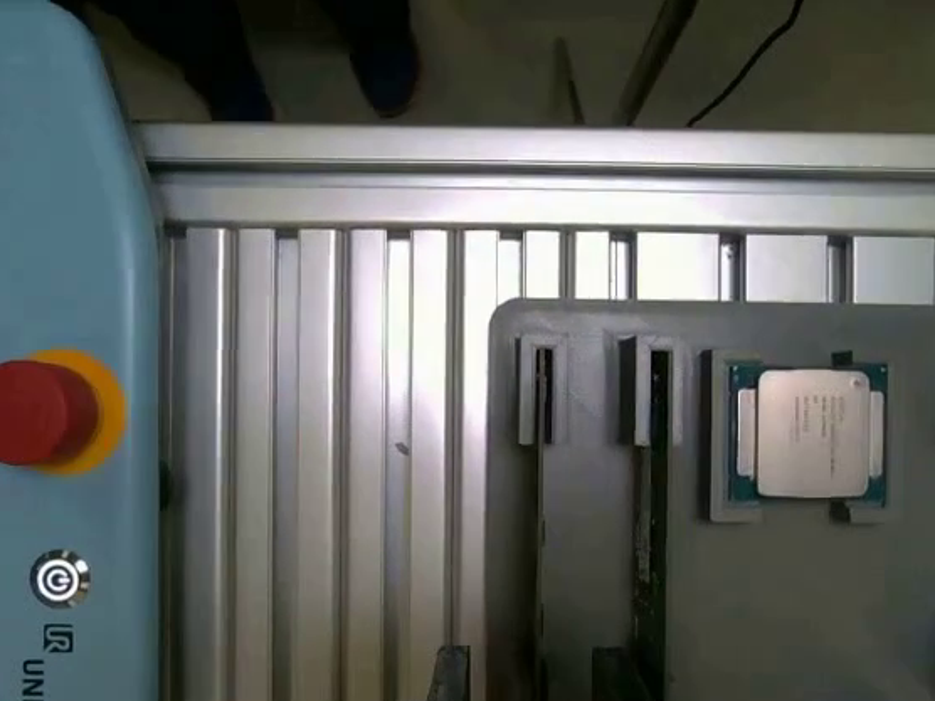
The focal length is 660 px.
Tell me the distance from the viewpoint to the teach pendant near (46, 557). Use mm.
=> Approximately 194 millimeters.
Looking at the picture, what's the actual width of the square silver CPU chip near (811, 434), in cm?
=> 3.8 centimeters or so.
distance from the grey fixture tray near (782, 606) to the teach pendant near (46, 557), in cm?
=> Roughly 23.9 centimeters in a straight line.
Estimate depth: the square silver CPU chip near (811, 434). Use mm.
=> Somewhere near 216 millimeters.
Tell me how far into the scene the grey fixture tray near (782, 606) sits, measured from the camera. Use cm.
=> 23.0 centimeters.
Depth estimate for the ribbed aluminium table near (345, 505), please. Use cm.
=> It's roughly 23.9 centimeters from the lens.
